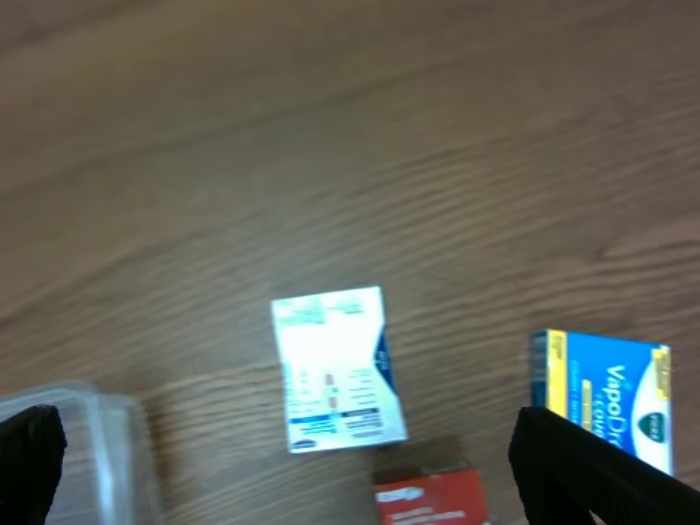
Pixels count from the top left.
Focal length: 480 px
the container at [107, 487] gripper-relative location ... left 102 mm, down 163 mm, forward 122 mm
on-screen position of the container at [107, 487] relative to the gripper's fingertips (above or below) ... below
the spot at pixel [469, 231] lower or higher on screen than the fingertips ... higher
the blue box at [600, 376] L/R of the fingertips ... right
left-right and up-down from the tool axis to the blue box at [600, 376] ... right 221 mm, down 138 mm
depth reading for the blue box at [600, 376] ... 326 mm
